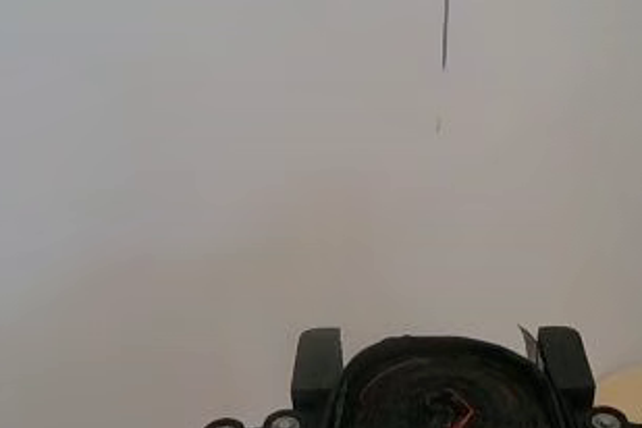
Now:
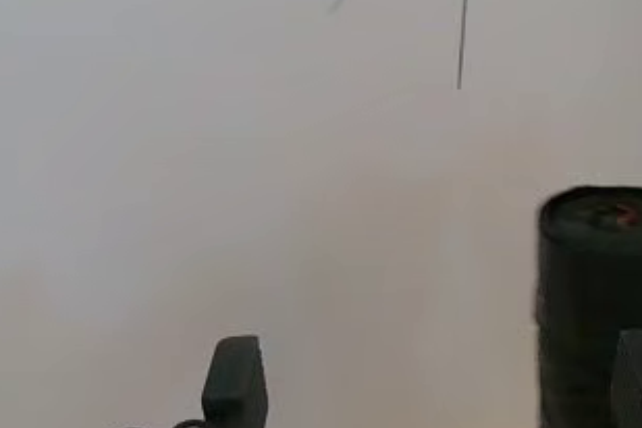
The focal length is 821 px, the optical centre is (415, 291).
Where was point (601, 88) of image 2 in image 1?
[596, 63]
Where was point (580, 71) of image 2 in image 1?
[574, 46]
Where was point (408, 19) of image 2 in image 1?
out of view
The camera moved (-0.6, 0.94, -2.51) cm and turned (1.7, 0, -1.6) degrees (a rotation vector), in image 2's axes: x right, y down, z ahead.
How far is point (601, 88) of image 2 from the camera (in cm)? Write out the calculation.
Match in image 1: (596, 63)
Lens distortion: small
Corrected for the turn = (596, 63) rotated by (-1.7, 0, 1.6) degrees = (601, 94)
Parallax in y = 94 − 88 = 6 px, too small to triangulate
Estimated depth ≈ 48.5 cm
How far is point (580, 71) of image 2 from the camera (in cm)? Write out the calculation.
Match in image 1: (574, 46)
Lens distortion: small
Corrected for the turn = (574, 46) rotated by (-1.7, 0, 1.6) degrees = (579, 77)
Parallax in y = 77 − 71 = 6 px, too small to triangulate
Estimated depth ≈ 46.3 cm
